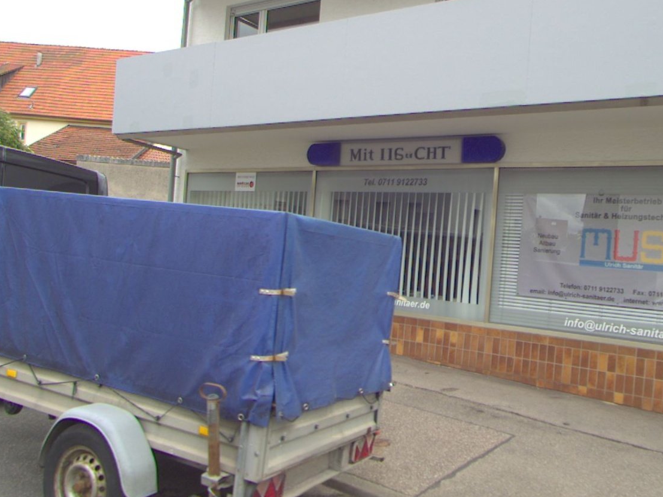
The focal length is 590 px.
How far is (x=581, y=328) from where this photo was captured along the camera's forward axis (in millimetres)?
6503

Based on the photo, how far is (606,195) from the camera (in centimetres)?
640

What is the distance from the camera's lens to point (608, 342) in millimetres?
6232

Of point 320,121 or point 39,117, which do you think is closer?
point 320,121

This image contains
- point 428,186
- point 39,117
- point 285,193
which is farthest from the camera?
point 39,117

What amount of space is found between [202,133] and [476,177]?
3943 mm

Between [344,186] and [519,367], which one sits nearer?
[519,367]

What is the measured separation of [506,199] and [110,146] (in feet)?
121

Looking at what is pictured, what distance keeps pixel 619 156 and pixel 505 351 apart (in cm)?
259

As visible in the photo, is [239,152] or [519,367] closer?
[519,367]

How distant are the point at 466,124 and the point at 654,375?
3418 millimetres

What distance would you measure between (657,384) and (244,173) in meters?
6.96

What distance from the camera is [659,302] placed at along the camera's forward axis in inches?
236

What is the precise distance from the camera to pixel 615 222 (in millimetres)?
6326

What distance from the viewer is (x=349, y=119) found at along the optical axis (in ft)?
22.9

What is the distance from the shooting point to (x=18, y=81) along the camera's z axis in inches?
1816

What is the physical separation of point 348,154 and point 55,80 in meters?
43.4

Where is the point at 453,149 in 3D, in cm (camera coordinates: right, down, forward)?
(158, -123, 748)

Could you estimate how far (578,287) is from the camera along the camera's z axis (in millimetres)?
6499

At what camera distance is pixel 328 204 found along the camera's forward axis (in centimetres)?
919

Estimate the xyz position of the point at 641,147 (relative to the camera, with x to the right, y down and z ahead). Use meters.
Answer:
(3.44, -1.09, 6.19)

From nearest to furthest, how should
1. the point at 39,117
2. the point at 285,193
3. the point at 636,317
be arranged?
the point at 636,317, the point at 285,193, the point at 39,117

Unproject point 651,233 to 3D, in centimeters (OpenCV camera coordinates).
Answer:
(349, -16, 606)
